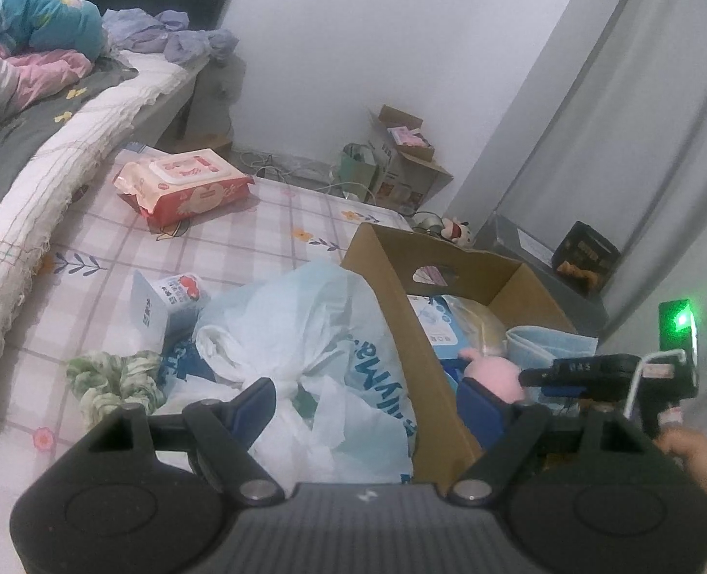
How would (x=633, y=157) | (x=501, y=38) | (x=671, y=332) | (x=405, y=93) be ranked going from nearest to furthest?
(x=671, y=332), (x=633, y=157), (x=501, y=38), (x=405, y=93)

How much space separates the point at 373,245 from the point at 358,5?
1731mm

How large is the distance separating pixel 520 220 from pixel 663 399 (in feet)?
5.183

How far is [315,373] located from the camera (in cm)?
22.8

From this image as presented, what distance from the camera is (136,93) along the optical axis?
63.1 centimetres

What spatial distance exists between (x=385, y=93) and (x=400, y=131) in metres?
0.261

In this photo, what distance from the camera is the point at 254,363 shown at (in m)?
0.230

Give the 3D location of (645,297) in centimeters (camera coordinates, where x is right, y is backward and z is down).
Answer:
(107.6, -101.0, 2.8)

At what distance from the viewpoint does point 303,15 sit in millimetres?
1401

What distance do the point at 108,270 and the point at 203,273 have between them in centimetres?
11.6

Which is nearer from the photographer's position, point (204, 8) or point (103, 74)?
point (103, 74)

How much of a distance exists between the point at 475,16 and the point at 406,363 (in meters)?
2.069

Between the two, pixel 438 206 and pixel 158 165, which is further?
pixel 438 206

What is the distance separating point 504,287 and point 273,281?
1.293ft

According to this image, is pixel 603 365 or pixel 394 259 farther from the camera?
pixel 394 259

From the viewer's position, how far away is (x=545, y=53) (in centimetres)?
119.1

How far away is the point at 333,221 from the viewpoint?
612 millimetres

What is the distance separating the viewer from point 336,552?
4.3 cm

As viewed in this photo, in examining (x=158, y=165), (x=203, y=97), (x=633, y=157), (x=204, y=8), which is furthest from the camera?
(x=203, y=97)

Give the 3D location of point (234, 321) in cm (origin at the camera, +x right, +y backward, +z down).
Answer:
(-9.0, -26.1, 2.6)

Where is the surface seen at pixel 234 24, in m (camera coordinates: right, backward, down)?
(-0.595, -1.354, -1.296)

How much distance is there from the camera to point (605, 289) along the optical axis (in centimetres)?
118.3

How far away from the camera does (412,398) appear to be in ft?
0.879
